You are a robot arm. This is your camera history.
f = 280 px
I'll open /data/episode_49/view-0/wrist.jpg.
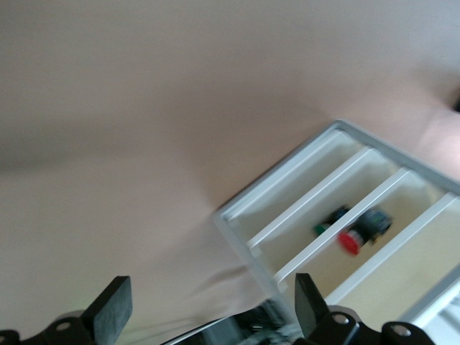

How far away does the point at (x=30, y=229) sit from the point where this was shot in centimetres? About 33.3 centimeters.
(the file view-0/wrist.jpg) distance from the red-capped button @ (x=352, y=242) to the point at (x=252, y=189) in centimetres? About 17.3 centimeters.
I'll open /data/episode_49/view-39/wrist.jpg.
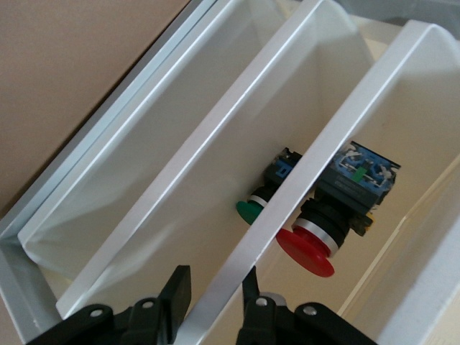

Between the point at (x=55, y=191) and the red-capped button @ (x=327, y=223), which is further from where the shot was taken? The point at (x=55, y=191).
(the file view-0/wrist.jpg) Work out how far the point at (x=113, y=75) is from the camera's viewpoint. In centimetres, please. About 28.1 centimeters.
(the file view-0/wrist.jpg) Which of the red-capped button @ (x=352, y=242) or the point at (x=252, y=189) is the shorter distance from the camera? The red-capped button @ (x=352, y=242).
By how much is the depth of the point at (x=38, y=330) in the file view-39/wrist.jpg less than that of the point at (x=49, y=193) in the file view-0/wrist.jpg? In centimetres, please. 16.7 centimeters.
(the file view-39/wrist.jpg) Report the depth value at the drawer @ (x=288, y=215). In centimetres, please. About 13.9 centimeters.
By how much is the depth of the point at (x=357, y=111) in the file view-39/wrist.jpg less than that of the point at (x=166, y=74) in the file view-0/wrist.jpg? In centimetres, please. 16.1 centimeters.
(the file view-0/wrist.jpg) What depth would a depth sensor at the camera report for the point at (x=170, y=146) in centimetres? About 36.4 centimeters.
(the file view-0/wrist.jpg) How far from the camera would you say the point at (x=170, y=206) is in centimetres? About 42.8 centimeters.
